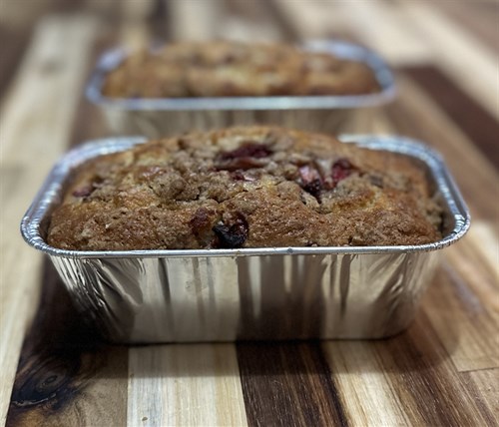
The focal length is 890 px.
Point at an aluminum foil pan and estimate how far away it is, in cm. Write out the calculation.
Pixel: (249, 275)
Edges: (61, 275), (432, 271)
Size in the image = √((432 - 61)² + (275 - 271)²) = 371 px
Physical size ≈ 17.5 cm
Depth = focal length × physical size / size in the image = 890 × 17.5 / 371 = 42.0 cm
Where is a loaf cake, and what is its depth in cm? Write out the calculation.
Pixel: (245, 196)
Edges: (62, 202), (430, 193)
Size in the image = √((430 - 62)² + (202 - 193)²) = 368 px
Physical size ≈ 18.0 cm
Depth = focal length × physical size / size in the image = 890 × 18.0 / 368 = 43.5 cm
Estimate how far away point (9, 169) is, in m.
0.60
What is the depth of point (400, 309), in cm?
43.0
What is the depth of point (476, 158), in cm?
60.7
